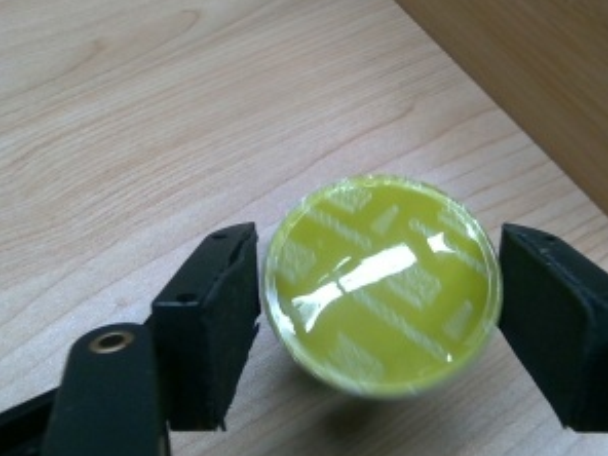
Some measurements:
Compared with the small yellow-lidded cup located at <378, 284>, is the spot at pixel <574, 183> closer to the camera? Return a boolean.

False

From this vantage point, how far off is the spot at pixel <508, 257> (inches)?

3.3 in

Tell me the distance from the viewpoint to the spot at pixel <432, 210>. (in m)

0.089 m

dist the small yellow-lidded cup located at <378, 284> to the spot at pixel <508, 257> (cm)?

2.6 cm

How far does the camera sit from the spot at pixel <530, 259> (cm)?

7.8 cm

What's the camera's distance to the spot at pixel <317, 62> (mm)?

182 mm

